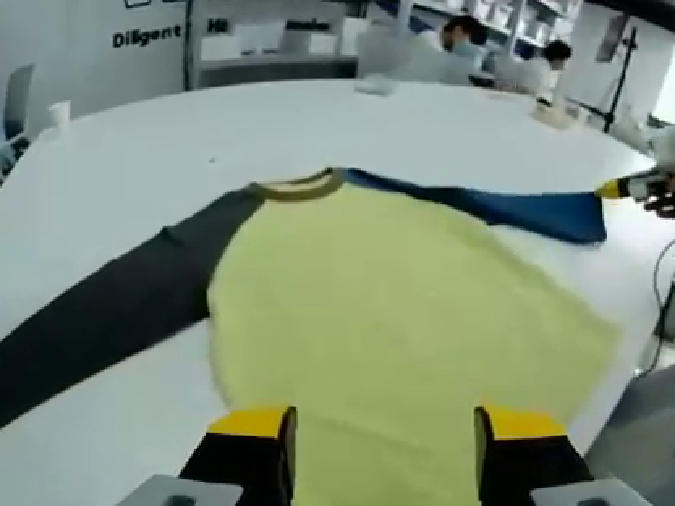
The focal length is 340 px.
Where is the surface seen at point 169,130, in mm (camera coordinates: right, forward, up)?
(-363, 631, 253)

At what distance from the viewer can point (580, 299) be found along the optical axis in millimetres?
321

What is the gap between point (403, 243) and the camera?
37.5 cm

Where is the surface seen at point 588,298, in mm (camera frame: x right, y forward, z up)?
(295, 326, -55)

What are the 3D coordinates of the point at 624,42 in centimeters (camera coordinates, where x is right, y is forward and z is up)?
(166.4, 123.3, 132.1)

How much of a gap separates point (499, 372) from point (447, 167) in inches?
16.39

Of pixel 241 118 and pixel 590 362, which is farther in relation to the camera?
pixel 241 118

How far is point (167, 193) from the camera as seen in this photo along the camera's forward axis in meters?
0.432

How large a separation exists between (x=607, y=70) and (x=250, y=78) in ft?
16.278

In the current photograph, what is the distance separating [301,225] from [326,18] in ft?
9.310

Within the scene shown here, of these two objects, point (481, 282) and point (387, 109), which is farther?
point (387, 109)

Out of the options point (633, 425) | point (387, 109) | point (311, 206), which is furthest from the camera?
point (387, 109)

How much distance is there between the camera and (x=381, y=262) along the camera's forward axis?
347mm

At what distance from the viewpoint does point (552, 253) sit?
39.4 centimetres

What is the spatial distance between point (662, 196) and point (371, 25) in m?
2.463

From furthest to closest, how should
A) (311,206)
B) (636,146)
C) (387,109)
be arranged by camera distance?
(636,146)
(387,109)
(311,206)

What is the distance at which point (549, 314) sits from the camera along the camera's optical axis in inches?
11.91

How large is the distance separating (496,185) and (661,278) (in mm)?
338

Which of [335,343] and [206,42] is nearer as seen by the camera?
[335,343]

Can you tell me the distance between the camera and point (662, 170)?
1.033ft

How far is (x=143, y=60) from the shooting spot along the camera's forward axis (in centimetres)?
192.2

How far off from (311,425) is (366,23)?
2.626 meters

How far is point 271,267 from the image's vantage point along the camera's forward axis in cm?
32.8
